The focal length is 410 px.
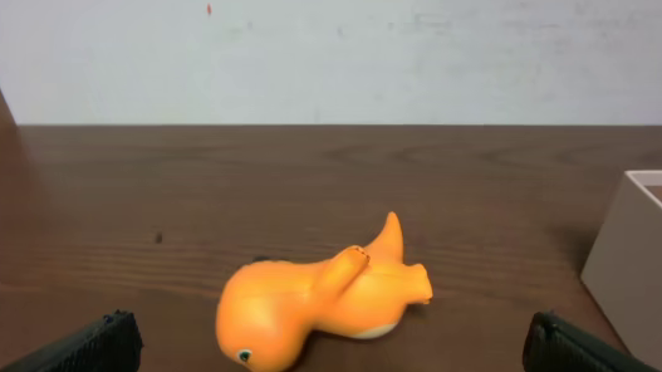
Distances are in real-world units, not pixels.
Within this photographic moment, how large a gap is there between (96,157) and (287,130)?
262mm

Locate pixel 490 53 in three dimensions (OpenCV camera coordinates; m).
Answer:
(0.214, -0.178, 0.549)

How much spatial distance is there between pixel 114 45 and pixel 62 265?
34.8cm

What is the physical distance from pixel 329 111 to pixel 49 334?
43.1 cm

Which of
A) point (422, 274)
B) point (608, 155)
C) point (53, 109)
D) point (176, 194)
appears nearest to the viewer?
point (422, 274)

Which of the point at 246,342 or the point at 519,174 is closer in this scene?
the point at 246,342

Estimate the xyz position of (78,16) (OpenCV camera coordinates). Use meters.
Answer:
(-0.347, -0.232, 0.552)

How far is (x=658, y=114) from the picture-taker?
22.87 inches

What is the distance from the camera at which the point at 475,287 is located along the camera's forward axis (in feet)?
1.08

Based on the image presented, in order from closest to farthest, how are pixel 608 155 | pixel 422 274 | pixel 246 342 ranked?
pixel 246 342
pixel 422 274
pixel 608 155

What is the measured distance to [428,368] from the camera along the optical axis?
26.9 centimetres

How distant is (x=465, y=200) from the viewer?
438 millimetres

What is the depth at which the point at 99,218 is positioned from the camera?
16.66 inches

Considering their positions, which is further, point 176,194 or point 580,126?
point 580,126

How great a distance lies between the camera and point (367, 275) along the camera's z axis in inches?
9.99

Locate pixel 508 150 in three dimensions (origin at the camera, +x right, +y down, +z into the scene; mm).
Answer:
(231, -47, 533)

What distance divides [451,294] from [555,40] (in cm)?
40.2

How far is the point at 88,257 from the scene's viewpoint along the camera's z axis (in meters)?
0.37

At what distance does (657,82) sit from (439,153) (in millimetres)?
323

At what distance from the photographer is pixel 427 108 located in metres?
0.59

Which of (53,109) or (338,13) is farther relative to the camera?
(53,109)

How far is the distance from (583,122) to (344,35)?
1.203 ft

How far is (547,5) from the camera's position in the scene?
0.52 metres
